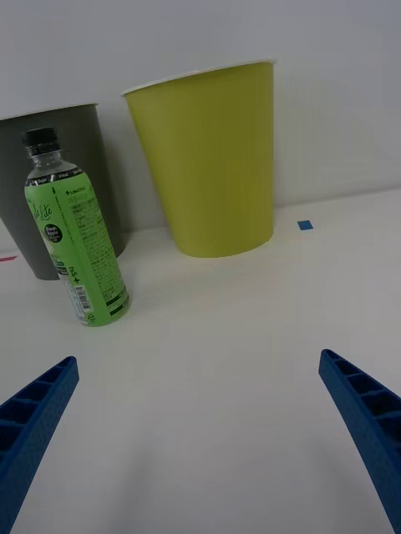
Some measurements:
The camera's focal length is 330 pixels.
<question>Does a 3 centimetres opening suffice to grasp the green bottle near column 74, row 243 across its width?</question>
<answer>No</answer>
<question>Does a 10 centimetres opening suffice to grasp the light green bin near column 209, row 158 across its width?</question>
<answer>No</answer>
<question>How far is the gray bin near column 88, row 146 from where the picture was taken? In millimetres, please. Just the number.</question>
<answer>458</answer>
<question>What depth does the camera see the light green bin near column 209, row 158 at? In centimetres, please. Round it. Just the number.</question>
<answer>40</answer>
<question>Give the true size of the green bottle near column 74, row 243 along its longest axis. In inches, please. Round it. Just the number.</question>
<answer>8</answer>
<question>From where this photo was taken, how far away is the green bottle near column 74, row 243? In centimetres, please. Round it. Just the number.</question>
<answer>32</answer>
